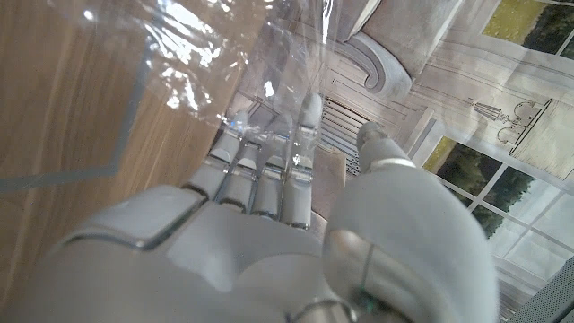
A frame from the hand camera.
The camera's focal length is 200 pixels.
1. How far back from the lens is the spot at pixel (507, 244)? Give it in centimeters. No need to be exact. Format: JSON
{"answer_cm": 44}
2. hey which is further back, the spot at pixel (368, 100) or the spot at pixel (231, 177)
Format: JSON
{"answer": "spot at pixel (368, 100)"}
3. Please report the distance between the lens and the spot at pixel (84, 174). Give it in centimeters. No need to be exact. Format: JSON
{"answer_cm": 30}
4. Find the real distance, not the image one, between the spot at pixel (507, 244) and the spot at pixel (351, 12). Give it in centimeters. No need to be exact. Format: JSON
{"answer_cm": 60}
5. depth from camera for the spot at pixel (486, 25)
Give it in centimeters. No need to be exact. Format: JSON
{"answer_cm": 41}
